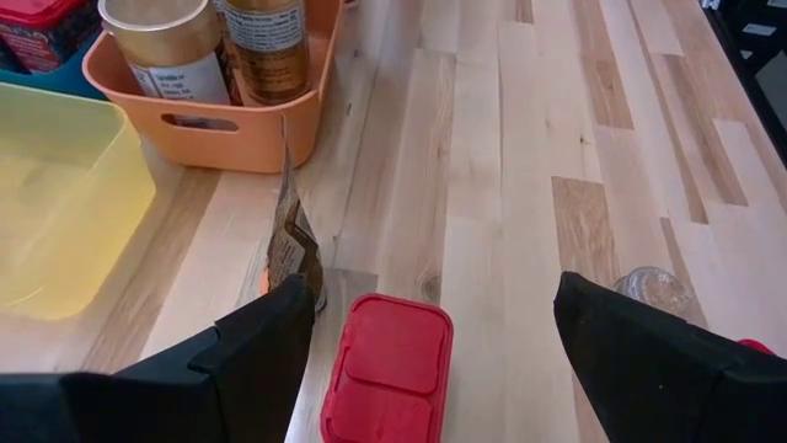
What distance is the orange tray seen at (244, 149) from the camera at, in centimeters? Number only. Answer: 27.6
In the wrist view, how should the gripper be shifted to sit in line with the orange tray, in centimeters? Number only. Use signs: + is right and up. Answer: (-11.7, 1.1)
